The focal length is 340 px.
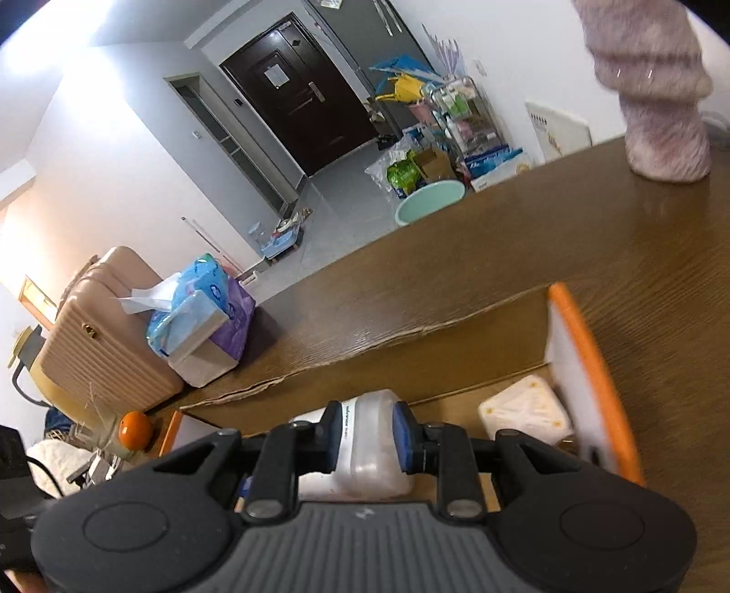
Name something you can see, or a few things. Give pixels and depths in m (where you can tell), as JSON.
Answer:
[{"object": "beige suitcase", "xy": [105, 329], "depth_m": 0.355}, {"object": "pink vase", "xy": [661, 114]}, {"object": "white plastic container", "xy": [365, 449], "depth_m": 0.182}, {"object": "brown wooden table", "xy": [502, 237], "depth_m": 0.301}, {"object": "cardboard box", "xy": [410, 360], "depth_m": 0.200}]

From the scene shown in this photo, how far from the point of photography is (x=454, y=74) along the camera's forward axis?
1542mm

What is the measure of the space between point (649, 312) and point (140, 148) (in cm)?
293.5

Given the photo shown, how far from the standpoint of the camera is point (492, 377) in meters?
0.205

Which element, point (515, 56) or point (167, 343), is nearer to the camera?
point (167, 343)

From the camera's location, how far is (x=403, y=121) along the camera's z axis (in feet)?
7.687

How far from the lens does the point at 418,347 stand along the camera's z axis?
192 mm

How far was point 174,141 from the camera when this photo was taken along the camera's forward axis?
6.848ft

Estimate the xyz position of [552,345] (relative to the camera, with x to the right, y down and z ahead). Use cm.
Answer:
(10.6, 0.9, 17.4)

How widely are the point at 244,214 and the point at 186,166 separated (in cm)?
70.3

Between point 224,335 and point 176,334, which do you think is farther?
point 224,335

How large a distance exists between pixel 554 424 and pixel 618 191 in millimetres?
267

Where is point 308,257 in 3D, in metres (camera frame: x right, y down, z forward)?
(-0.444, -0.557, 2.551)

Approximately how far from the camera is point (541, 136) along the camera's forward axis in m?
0.958

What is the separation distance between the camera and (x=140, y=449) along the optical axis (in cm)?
42.3

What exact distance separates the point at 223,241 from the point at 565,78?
2594 mm

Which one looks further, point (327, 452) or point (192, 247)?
point (192, 247)

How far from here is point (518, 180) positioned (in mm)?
348
